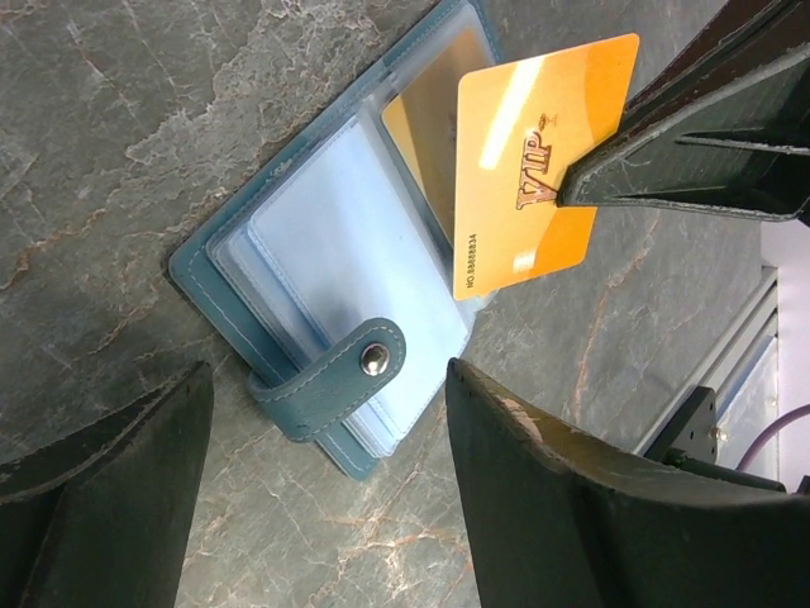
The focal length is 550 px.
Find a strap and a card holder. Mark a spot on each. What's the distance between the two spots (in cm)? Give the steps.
Strap: at (314, 399), depth ≈ 15.4 cm
Card holder: at (310, 269), depth ≈ 15.7 cm
Offset across the image ≈ 3.7 cm
Depth offset = 15.7 - 15.4 = 0.3 cm
Distance = √(offset across the image² + depth offset²) = √(3.7² + 0.3²) = 3.7 cm
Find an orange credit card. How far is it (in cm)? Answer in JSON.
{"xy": [542, 104], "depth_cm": 15.5}
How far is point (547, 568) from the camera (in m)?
0.08
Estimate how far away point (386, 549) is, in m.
0.21
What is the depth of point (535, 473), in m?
0.08
